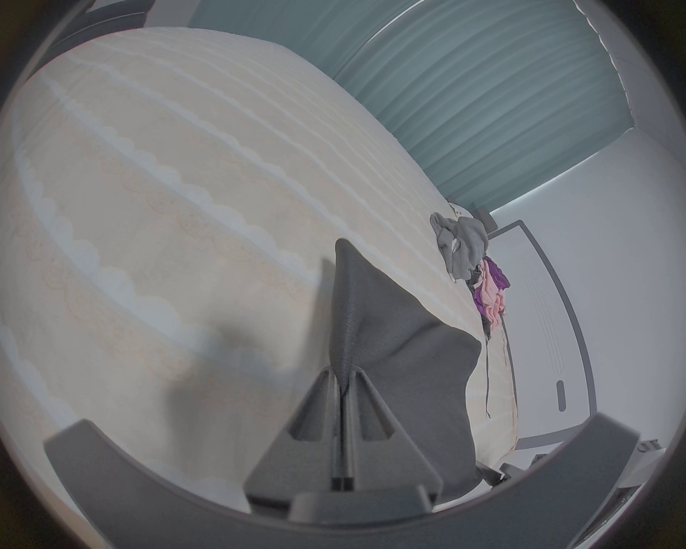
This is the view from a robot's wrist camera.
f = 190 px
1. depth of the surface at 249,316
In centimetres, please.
The surface at 249,316 sits about 10.3 centimetres away.
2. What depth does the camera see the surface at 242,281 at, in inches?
Roughly 4.2 inches.
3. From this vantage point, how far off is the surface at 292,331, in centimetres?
Around 11.8 centimetres.
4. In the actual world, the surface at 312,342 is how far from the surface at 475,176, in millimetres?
Best guess: 1810 millimetres.
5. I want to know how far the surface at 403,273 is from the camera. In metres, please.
It's about 0.249 metres away.
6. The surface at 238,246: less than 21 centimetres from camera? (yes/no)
yes
